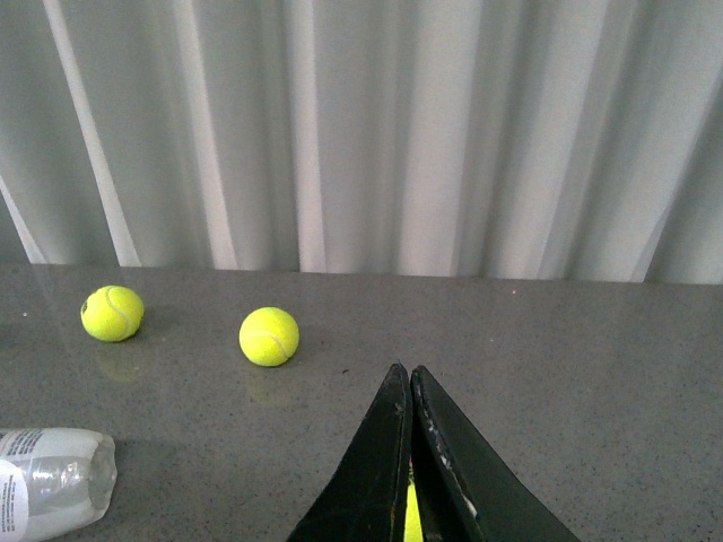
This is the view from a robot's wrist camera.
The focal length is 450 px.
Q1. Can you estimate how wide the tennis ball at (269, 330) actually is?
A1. 6.5 cm

